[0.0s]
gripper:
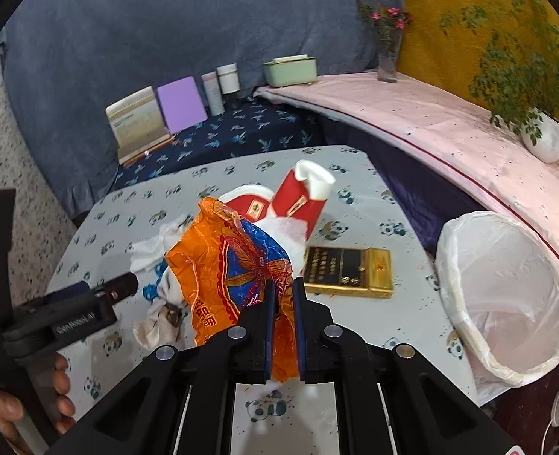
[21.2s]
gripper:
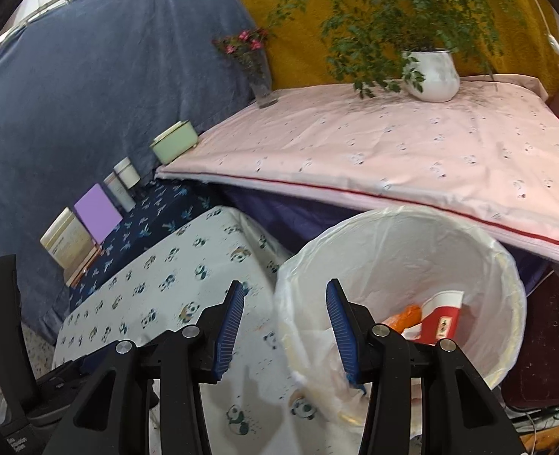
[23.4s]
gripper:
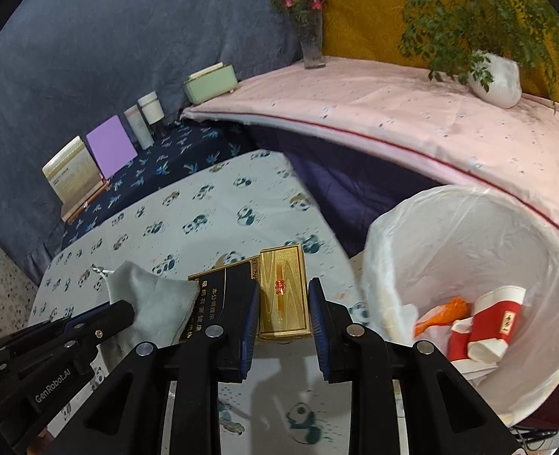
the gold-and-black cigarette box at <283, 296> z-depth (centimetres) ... 11.8
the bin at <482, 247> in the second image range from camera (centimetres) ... 17.4
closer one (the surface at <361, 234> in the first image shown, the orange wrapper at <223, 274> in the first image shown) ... orange wrapper at <223, 274> in the first image shown
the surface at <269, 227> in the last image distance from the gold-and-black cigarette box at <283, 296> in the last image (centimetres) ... 14.2
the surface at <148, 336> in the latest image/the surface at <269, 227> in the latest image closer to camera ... surface at <148, 336> in the latest image
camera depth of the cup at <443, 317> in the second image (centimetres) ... 20.5
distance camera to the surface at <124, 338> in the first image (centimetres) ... 21.1
